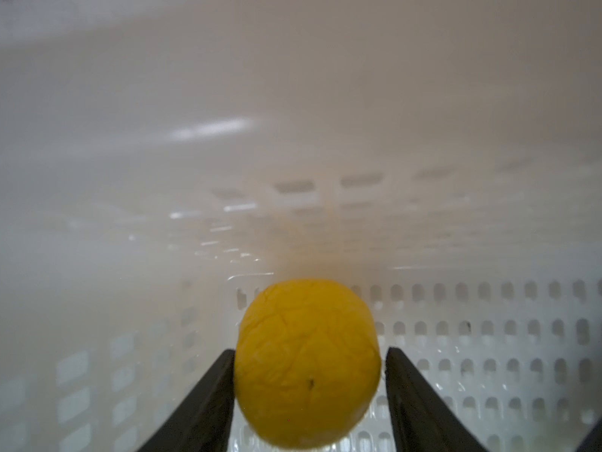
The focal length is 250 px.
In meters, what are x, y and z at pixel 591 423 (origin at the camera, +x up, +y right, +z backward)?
(-0.080, 0.125, -0.105)

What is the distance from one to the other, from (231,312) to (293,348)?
0.063 m

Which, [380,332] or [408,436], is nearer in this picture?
[408,436]

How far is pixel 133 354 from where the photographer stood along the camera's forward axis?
9.2cm

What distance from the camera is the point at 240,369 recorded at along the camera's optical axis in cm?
8.2

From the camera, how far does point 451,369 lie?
0.377ft

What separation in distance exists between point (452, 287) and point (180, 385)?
0.126m

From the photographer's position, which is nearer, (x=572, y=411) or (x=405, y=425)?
(x=405, y=425)

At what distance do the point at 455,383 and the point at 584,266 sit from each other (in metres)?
0.073

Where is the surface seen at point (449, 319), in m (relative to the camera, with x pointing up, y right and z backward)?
(-0.040, 0.069, -0.115)

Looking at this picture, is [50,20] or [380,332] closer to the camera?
[380,332]

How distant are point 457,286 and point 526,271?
2.9 centimetres

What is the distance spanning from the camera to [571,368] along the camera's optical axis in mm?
106

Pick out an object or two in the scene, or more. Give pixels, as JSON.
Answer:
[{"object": "round yellow fruit", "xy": [308, 360]}]

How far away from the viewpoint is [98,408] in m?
0.082

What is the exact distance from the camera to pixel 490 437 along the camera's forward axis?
112 millimetres

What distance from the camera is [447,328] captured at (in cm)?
11.5

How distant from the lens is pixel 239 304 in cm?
13.0
